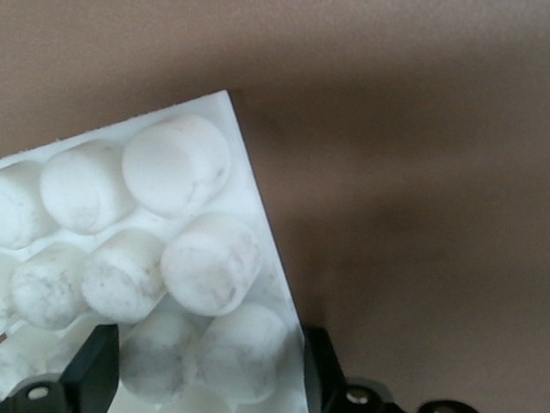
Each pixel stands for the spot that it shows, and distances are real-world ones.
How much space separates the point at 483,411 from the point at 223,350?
0.285ft

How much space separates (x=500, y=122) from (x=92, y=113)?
12.6cm

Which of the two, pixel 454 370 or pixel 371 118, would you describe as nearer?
pixel 371 118

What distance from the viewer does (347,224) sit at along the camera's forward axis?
0.145m

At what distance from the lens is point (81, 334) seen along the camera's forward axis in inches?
5.99

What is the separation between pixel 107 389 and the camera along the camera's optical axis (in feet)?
0.468

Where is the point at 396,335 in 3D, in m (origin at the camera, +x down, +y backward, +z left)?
(0.041, -0.155, -0.039)

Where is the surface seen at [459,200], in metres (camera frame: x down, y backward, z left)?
(-0.002, -0.134, -0.051)

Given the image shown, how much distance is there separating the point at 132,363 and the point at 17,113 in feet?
0.321

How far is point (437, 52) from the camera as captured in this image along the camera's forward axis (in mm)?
121

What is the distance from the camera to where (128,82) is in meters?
0.147

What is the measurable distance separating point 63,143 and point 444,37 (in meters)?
0.121

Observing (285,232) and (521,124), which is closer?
(521,124)

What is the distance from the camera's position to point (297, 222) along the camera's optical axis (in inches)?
5.87

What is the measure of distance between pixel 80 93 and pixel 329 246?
98 mm

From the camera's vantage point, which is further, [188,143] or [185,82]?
[185,82]

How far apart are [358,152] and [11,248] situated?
0.117 metres

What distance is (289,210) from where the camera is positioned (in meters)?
0.149

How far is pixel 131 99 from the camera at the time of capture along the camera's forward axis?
0.148 metres

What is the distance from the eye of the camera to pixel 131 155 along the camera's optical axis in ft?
0.389

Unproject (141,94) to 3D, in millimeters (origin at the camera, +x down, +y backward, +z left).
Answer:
(-36, -147, 44)
